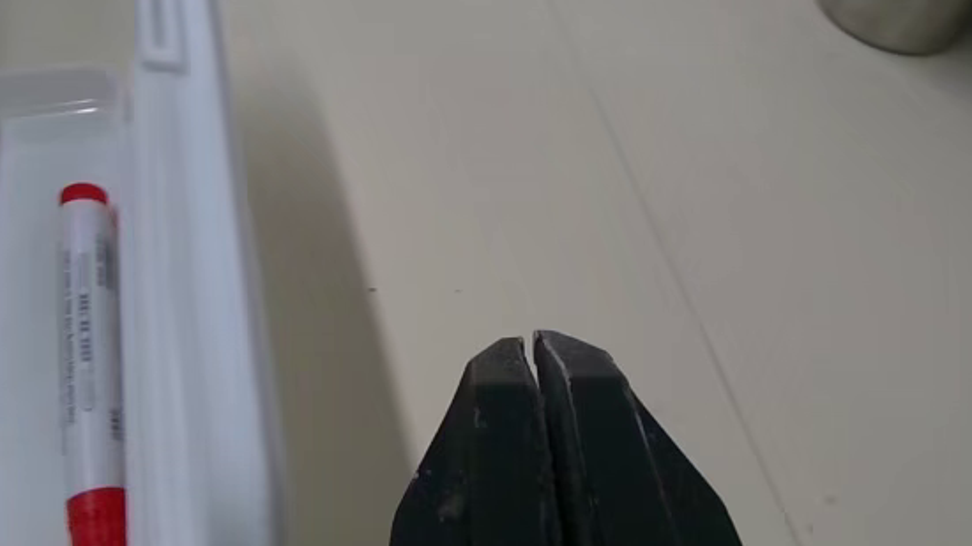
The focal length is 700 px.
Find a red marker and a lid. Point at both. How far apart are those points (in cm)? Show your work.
Red marker: pixel (91, 308), depth ≈ 18.3 cm
Lid: pixel (204, 391), depth ≈ 8.3 cm
Gap in the image plane ≈ 6.8 cm
Depth gap = 18.3 − 8.3 = 10.0 cm
Straight-line distance = √(gap in the image plane² + depth gap²) = √(6.8² + 10.0²) = 12.1 cm
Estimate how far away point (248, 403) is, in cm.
8.2
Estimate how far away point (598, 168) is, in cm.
25.0
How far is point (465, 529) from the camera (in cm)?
6.3
